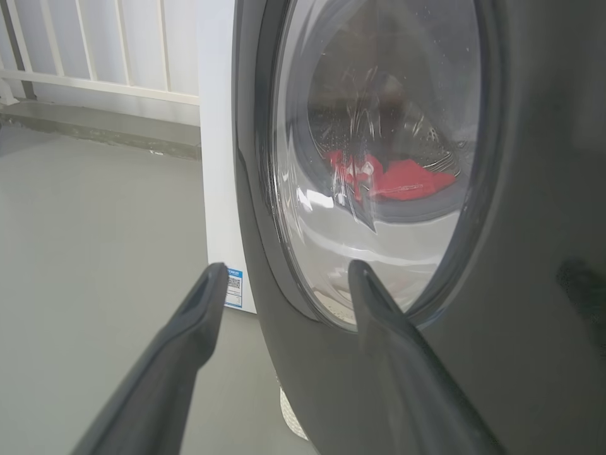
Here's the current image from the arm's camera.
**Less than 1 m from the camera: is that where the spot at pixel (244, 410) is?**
Yep.

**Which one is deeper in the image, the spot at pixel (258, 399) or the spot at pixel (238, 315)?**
The spot at pixel (238, 315).

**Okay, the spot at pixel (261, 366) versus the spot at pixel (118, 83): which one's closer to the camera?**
The spot at pixel (261, 366).

